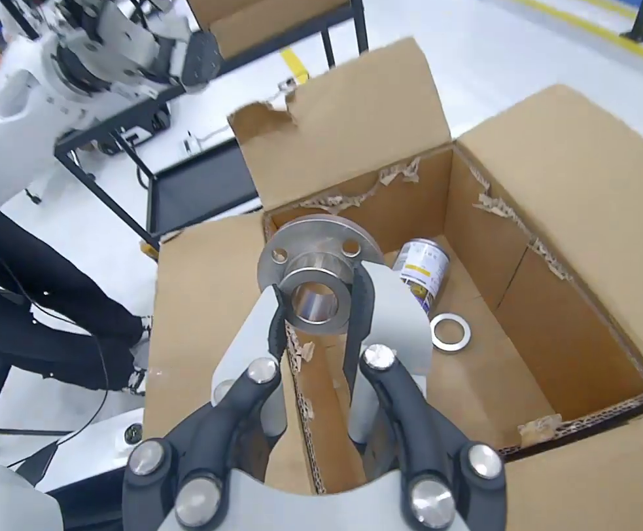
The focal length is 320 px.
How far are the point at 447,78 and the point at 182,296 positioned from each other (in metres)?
1.95

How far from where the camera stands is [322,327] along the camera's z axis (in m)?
0.13

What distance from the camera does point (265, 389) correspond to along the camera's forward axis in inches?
3.19

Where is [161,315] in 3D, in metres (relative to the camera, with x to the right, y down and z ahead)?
(-0.151, 0.050, 0.295)

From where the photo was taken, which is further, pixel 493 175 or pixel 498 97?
pixel 498 97

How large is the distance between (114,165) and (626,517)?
2394 millimetres

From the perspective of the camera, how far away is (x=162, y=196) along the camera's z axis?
1025 mm

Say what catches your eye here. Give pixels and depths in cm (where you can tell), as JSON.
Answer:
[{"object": "blue-and-white spray can", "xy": [422, 264], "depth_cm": 38.2}, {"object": "brown cardboard box", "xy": [571, 190], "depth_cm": 26.6}, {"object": "flat metal ring", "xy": [436, 328]}, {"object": "round steel flange", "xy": [316, 248], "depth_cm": 13.0}]

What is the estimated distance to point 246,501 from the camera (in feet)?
0.19

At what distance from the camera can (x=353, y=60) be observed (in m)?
0.35

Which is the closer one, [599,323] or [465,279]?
[599,323]

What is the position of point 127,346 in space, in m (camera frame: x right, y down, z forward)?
(-0.649, 0.278, 1.040)

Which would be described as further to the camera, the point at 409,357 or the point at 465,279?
the point at 465,279

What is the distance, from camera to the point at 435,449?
6.5 cm

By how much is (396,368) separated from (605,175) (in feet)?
1.00

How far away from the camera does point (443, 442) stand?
0.235 ft

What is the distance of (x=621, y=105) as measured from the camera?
4.295 ft

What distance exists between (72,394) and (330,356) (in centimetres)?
118.6
